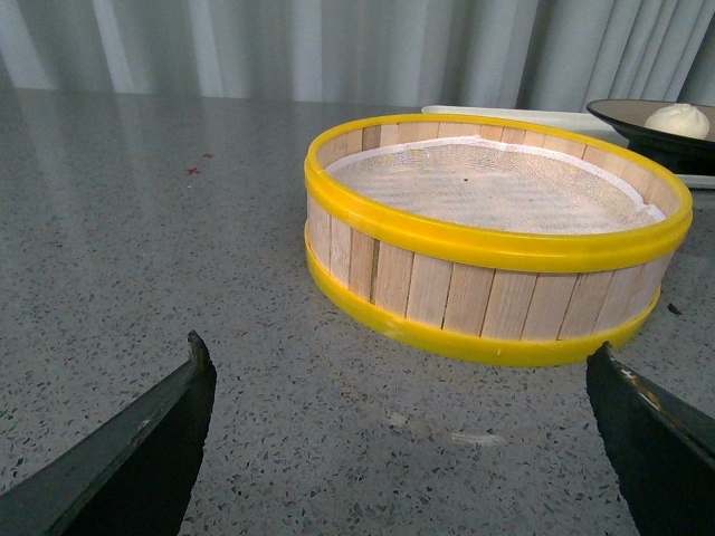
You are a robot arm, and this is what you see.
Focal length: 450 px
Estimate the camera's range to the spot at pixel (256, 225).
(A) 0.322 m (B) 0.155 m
A

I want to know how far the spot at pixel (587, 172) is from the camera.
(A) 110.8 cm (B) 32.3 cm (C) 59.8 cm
B

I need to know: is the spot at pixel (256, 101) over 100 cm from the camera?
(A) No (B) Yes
A

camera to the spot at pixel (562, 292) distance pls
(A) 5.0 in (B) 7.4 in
B

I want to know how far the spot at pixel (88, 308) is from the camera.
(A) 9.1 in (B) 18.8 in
A

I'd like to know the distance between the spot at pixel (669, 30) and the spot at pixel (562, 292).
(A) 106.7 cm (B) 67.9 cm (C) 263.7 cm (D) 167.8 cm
B

